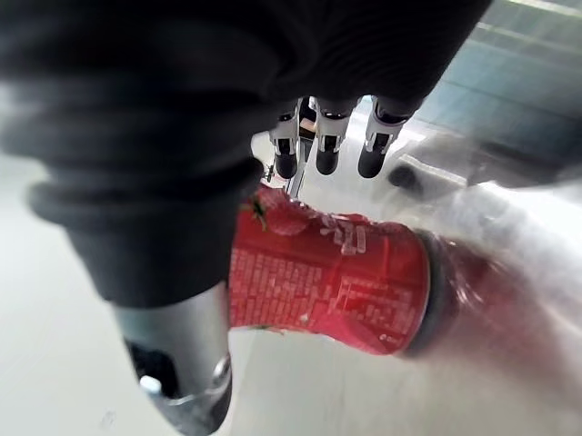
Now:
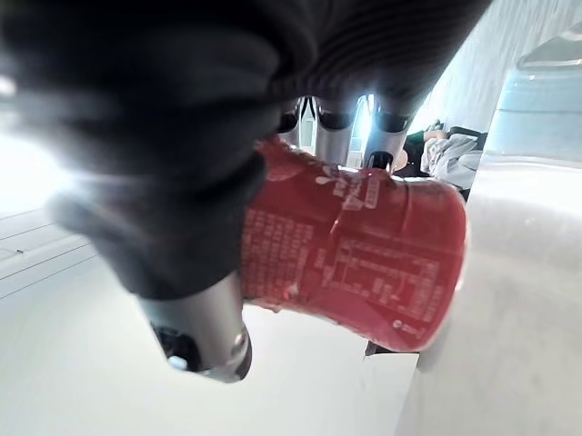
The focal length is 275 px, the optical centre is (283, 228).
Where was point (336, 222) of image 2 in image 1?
moved
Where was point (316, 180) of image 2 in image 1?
moved
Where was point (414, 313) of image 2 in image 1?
moved
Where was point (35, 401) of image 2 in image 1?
out of view
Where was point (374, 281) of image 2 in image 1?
moved
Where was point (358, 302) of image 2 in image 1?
moved
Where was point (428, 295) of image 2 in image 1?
moved
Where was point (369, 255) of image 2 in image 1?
moved
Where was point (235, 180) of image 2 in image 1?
on the gripper
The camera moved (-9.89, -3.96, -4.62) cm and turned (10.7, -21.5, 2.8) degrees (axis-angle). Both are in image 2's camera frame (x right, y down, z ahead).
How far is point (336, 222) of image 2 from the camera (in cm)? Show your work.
In image 1: it moved, so can't triangulate
Depth: about 8.7 cm
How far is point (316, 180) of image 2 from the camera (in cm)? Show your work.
In image 1: it moved, so can't triangulate
Depth: about 9.4 cm
